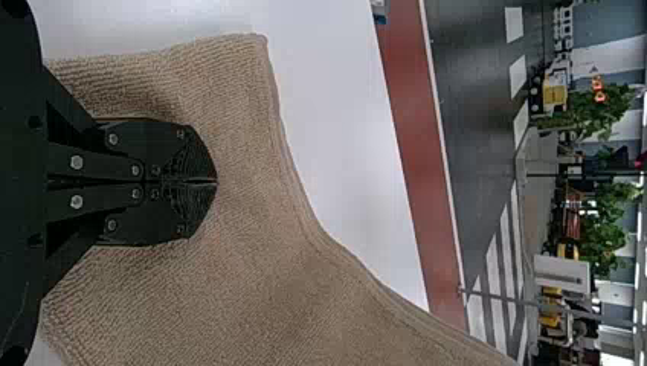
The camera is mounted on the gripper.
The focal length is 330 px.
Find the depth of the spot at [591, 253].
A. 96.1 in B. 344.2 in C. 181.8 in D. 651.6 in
B
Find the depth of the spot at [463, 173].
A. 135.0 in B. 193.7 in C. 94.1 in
A
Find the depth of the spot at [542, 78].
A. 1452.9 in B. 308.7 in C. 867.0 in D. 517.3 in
B
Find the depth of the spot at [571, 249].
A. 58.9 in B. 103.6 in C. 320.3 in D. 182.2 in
C
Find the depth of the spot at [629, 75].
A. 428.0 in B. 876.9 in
A
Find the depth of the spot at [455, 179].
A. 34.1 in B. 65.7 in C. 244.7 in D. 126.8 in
D
